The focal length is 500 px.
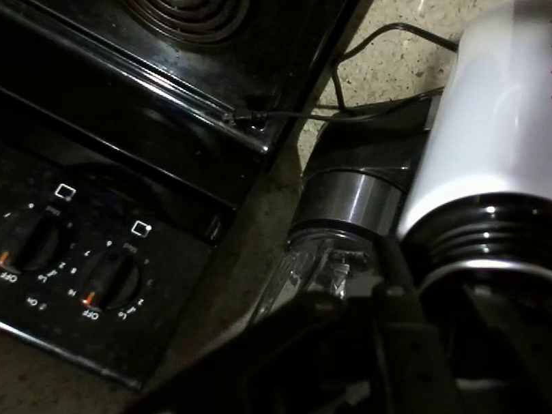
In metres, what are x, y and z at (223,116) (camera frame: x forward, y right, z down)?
(0.559, -0.057, -0.099)

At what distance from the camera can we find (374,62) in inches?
19.59

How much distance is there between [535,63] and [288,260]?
0.330 metres

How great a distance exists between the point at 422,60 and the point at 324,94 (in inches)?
4.66

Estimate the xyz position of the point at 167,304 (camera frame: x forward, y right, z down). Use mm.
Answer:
(459, -97, 88)

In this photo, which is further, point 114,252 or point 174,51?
point 174,51

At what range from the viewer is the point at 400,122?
0.486 metres

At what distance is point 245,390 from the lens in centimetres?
9.2

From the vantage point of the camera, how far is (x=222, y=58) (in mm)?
505

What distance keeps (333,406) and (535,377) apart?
0.170 feet

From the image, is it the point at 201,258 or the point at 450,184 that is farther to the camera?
the point at 201,258

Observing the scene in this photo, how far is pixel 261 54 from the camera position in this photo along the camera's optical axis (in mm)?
480

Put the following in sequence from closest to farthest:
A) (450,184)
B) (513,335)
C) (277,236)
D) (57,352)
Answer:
(513,335)
(450,184)
(57,352)
(277,236)

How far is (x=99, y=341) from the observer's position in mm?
442

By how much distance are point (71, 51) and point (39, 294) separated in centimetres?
26.8

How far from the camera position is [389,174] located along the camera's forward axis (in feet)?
1.547

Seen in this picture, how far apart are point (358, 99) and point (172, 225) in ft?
0.785

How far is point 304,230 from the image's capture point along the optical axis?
0.481 meters

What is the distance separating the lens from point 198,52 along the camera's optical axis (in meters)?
0.512

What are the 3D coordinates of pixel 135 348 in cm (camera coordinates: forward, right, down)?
(44.6, -12.2, 12.4)

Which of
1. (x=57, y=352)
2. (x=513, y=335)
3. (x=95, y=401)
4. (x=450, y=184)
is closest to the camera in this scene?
(x=513, y=335)

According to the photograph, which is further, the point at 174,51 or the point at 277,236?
the point at 277,236

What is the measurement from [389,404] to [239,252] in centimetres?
57.8
